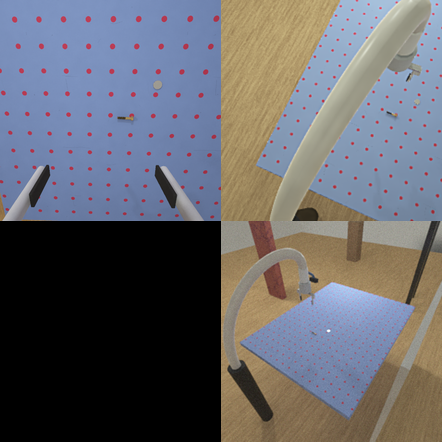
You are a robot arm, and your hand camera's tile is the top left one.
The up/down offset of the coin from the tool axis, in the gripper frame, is 53 mm up.
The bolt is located 213 mm from the end effector's fingertips.
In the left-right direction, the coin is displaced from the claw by 121 mm right.
